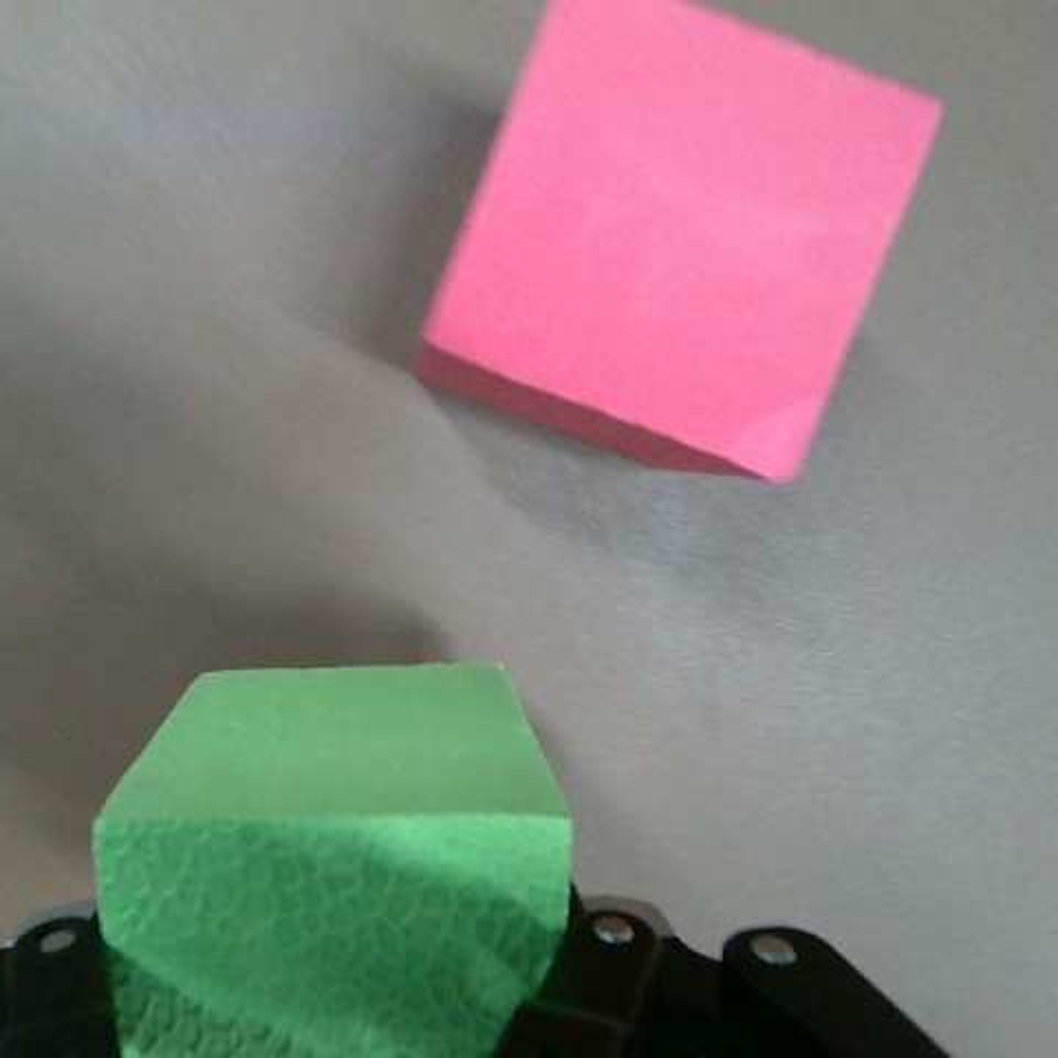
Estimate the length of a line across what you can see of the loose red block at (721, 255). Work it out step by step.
True size ≈ 6.0 cm
Opposite edges: (488, 164), (864, 311)
Size in the image = sqrt((864 - 488)^2 + (311 - 164)^2) = 404 px
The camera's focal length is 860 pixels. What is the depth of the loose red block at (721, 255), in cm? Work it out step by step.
Depth = focal length * true size / size in the image = 860 * 6.0 / 404 = 12.8 cm
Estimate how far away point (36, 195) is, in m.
0.181
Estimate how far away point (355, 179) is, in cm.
18.2
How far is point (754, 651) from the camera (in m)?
0.191
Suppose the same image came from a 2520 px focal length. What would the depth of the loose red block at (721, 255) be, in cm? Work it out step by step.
Depth = focal length * true size / size in the image = 2520 * 6.0 / 404 = 37.4 cm
